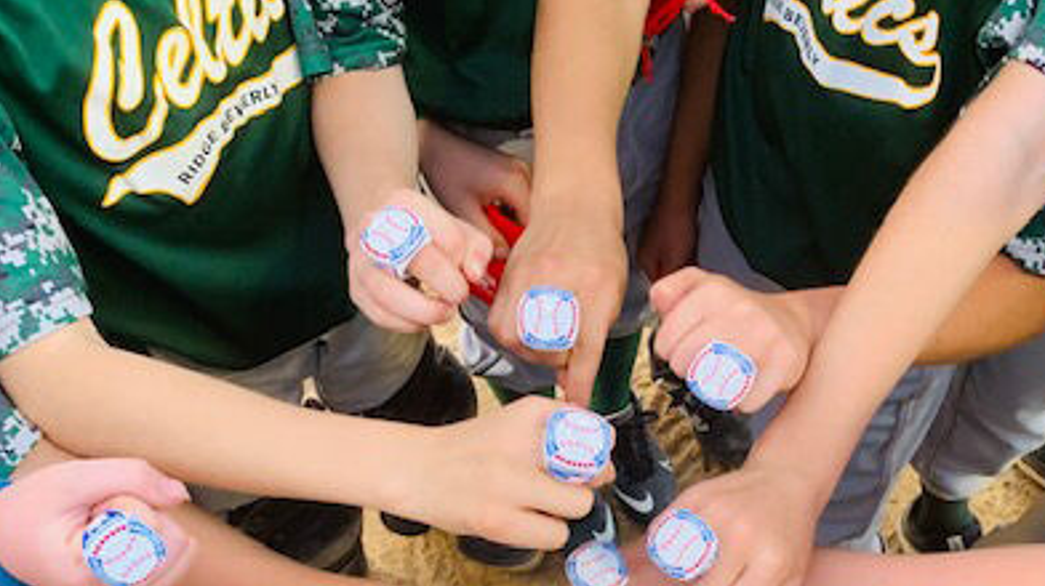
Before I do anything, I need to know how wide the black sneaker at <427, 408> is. 0.09m
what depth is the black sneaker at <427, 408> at 1.71m
